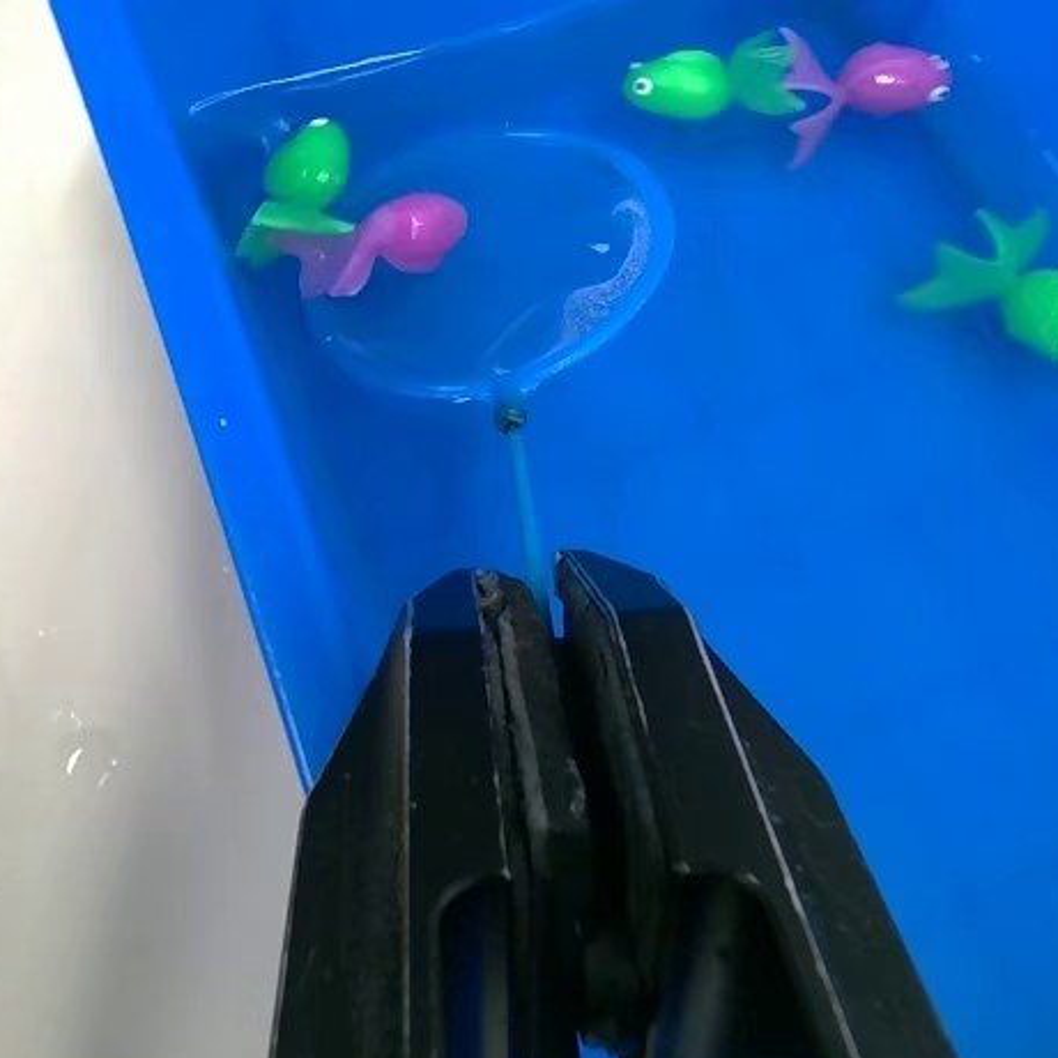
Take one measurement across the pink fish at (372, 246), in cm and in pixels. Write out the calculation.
True size ≈ 3.3 cm
Endpoints: (301, 268), (465, 220)
Size in the image = √((465 − 301)² + (268 − 220)²) = 171 px
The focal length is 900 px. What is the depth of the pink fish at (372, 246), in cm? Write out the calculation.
Depth = focal length × true size / size in the image = 900 × 3.3 / 171 = 17.4 cm
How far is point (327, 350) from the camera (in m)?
0.174
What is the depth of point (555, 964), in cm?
6.1
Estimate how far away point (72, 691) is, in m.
0.186
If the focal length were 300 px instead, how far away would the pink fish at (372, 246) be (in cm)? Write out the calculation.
Depth = focal length × true size / size in the image = 300 × 3.3 / 171 = 5.8 cm
